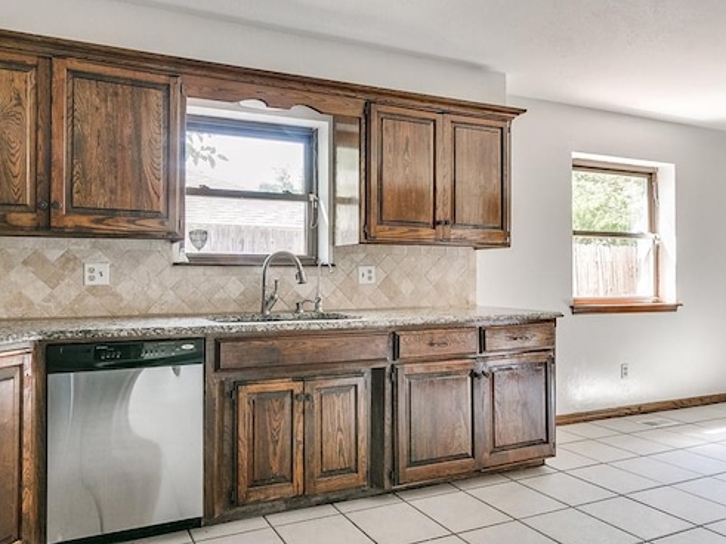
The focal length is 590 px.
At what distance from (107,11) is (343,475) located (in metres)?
2.56

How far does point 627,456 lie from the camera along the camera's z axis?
3819 millimetres

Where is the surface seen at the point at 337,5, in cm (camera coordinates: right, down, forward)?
(-13, -133, 294)

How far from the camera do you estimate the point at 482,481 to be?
10.8 ft

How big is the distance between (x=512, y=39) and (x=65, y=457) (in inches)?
122

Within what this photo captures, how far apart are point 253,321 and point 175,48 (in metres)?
1.47

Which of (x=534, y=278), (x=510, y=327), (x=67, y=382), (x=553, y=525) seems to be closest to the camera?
(x=67, y=382)

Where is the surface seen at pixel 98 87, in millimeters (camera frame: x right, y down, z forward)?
(-1194, -830, 2598)

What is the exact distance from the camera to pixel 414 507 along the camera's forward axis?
2897 millimetres

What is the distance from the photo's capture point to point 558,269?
4600 mm

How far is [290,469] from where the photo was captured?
2.75 m

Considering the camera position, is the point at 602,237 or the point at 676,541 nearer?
the point at 676,541

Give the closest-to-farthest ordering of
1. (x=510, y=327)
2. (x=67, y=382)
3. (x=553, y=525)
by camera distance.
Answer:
(x=67, y=382) < (x=553, y=525) < (x=510, y=327)

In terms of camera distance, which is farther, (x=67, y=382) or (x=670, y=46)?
(x=670, y=46)

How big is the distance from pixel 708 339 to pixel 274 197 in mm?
4265

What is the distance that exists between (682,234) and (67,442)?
5100 mm

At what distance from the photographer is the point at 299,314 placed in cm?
328

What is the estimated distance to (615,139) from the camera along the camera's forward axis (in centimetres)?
496

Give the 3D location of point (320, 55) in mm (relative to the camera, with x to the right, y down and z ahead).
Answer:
(-249, -1242, 3375)

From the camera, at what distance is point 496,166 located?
370 cm

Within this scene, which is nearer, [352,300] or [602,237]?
[352,300]

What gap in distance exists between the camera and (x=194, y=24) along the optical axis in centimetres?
304

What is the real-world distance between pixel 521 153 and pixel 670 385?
2488mm
